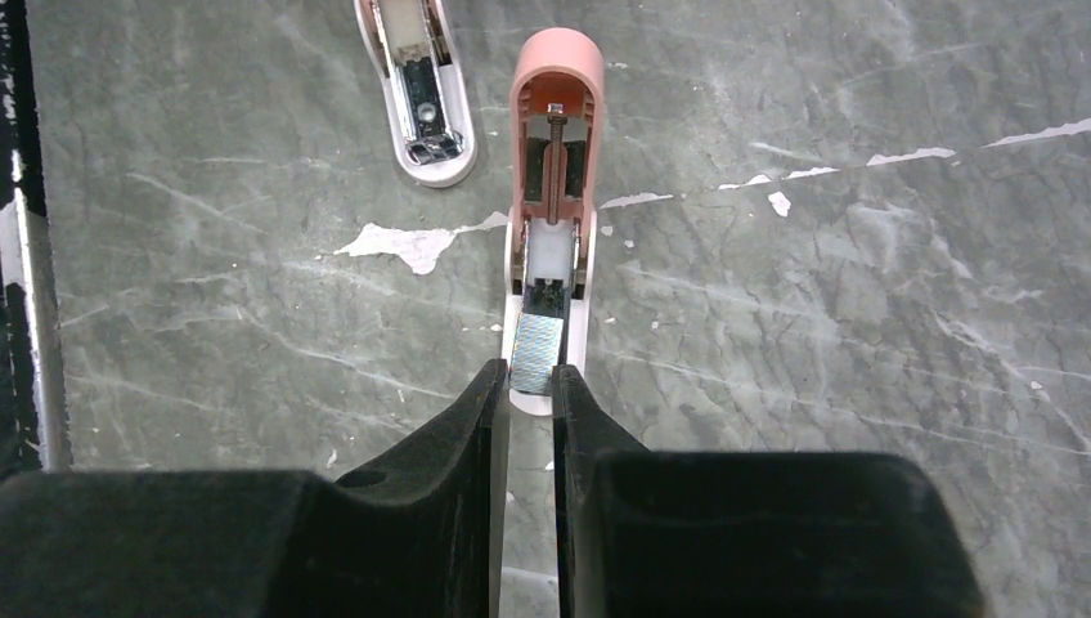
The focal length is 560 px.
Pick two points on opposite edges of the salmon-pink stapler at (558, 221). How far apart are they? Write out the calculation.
True span ≈ 2.5 cm
Edge pixels: (510, 220), (594, 223)
Span in the image = √((594 − 510)² + (223 − 220)²) = 84 px
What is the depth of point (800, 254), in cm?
19.0
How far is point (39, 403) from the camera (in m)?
0.191
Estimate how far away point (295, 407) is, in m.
0.190
